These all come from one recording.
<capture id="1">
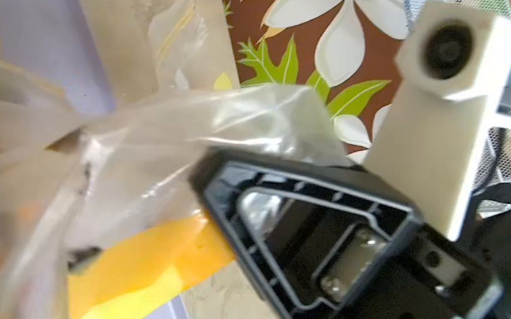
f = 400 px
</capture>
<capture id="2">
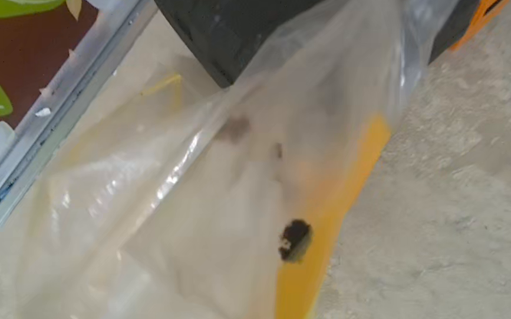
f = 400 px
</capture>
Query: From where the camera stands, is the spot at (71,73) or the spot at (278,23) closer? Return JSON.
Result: {"result": "spot at (278,23)"}
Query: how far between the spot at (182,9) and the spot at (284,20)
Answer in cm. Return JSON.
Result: {"result_cm": 5}
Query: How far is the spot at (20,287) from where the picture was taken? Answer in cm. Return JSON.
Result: {"result_cm": 21}
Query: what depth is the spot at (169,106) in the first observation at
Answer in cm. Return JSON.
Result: {"result_cm": 12}
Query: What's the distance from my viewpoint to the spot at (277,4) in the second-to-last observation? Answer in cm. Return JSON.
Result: {"result_cm": 66}
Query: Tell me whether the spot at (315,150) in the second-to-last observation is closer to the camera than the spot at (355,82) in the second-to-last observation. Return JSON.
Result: {"result": true}
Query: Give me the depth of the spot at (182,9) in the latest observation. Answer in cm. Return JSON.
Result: {"result_cm": 19}
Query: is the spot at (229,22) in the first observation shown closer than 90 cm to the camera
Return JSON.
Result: {"result": true}
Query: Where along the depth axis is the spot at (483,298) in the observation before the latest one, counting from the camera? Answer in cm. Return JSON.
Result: {"result_cm": 15}
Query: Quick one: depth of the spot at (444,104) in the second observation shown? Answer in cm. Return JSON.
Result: {"result_cm": 23}
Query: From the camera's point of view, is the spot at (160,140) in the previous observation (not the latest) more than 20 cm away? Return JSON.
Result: {"result": false}
